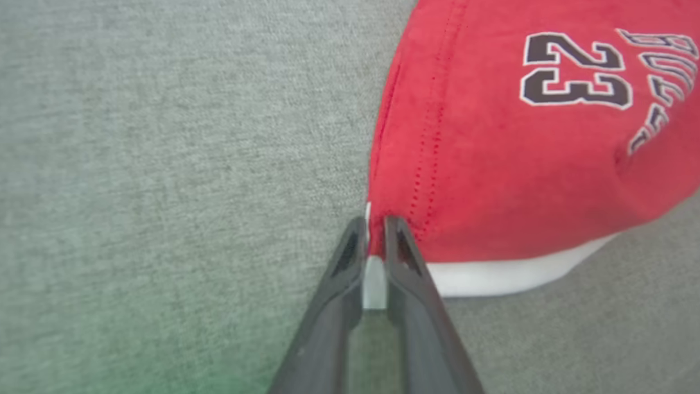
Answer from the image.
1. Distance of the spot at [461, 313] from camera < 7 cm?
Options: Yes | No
No
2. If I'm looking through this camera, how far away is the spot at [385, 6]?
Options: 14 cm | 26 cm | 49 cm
14 cm
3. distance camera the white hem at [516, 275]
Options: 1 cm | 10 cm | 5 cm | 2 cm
10 cm
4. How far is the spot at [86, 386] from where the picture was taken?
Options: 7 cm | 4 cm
7 cm
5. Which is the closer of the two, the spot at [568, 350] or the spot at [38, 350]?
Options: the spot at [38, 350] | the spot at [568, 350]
the spot at [38, 350]
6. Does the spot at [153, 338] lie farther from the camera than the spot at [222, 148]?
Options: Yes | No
No
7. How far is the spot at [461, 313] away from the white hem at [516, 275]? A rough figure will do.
2 cm.
